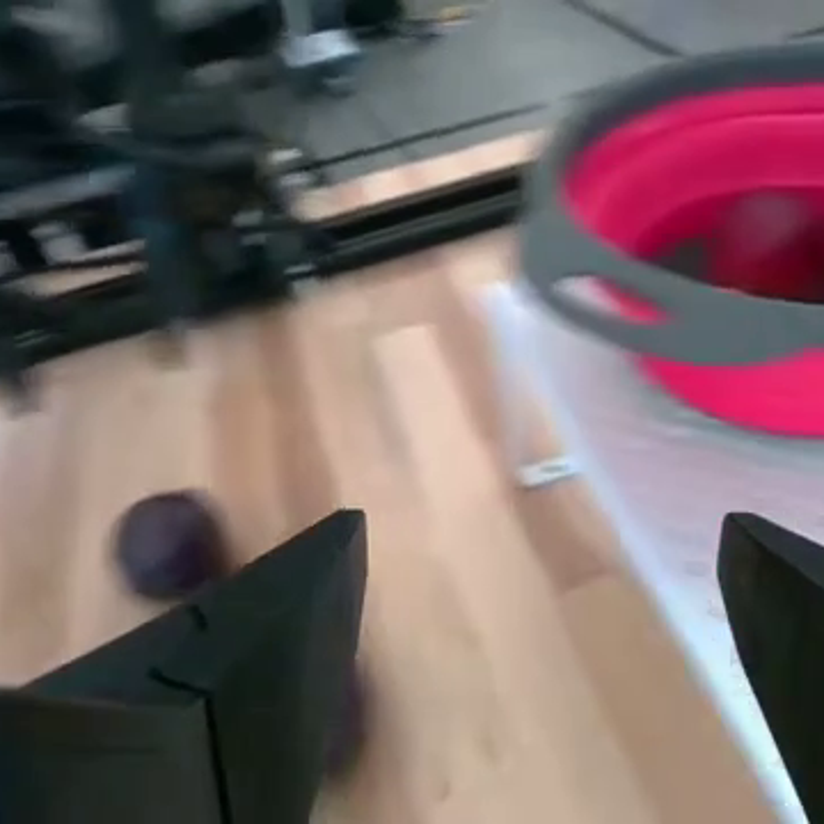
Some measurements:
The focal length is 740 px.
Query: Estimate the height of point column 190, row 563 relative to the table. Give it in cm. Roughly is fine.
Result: 4 centimeters
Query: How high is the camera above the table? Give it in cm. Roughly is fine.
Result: 34 centimeters
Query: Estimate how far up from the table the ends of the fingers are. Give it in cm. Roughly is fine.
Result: 25 centimeters
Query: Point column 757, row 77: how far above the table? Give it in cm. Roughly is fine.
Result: 21 centimeters
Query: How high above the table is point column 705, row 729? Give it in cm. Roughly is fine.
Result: 0 centimeters
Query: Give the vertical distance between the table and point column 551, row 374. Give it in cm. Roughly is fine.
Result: 14 centimeters
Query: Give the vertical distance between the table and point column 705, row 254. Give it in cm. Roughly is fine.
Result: 15 centimeters
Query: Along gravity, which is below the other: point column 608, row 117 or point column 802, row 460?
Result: Point column 802, row 460
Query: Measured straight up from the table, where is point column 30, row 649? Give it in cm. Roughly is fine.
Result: 0 centimeters
